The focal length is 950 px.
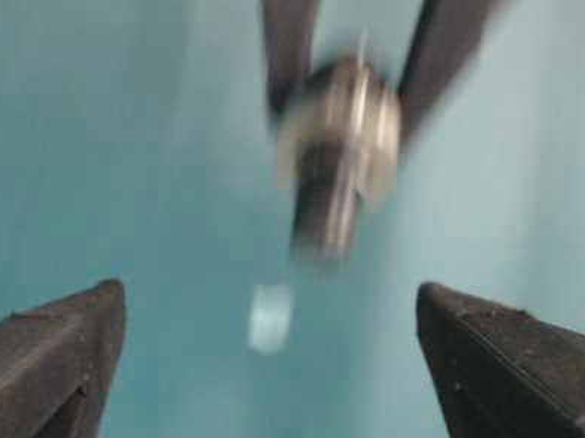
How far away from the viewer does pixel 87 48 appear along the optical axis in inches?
12.95

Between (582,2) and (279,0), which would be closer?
(279,0)

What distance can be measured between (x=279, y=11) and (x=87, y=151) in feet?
0.420

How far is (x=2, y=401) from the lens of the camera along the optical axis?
3.74 inches

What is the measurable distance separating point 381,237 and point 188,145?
0.230 ft

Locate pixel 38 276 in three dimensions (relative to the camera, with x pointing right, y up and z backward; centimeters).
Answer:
(-7.6, -1.7, -28.4)

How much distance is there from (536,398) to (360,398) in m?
0.198

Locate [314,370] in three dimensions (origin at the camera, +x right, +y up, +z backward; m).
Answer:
(0.007, -0.046, -0.286)

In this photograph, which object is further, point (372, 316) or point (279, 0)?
point (372, 316)

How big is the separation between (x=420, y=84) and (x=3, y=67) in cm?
17.3

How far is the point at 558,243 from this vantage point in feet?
1.059

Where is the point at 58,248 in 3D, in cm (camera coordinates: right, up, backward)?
(-7.1, -0.9, -28.8)

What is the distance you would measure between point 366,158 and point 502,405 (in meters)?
0.090

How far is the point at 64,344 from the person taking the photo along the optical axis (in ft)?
0.387

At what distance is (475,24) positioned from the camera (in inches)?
7.61

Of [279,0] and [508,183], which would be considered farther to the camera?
[508,183]

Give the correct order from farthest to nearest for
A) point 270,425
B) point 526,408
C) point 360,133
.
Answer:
point 270,425 → point 360,133 → point 526,408

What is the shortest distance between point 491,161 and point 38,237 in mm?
154

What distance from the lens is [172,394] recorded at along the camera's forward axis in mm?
277

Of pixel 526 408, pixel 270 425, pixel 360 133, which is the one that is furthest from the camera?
pixel 270 425

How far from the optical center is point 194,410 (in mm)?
276

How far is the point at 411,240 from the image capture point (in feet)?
1.025

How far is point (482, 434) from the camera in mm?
129
